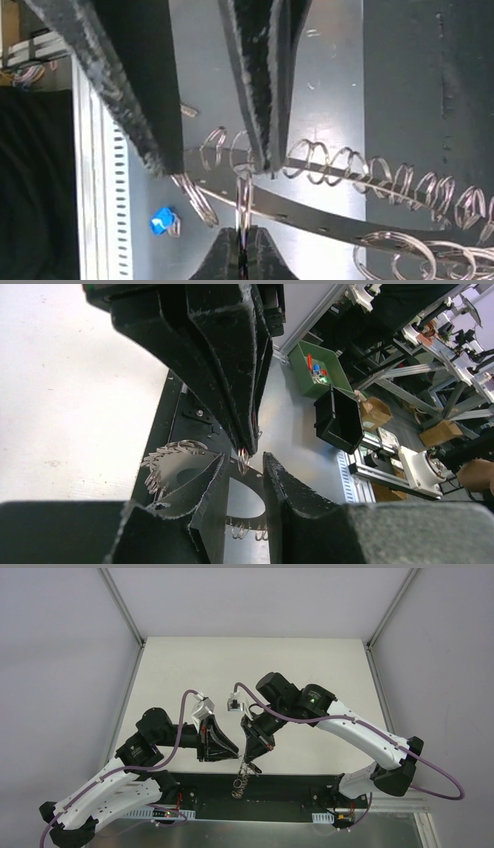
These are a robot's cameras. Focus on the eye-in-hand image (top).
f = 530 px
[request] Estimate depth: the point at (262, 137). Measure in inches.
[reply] 4.3in
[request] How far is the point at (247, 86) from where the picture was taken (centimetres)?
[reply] 10.0cm
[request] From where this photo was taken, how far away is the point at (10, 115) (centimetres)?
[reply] 93.7cm
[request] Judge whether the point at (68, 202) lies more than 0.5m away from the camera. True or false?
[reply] true
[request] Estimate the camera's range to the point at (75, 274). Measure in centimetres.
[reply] 99.6cm
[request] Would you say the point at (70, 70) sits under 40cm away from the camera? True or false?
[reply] false
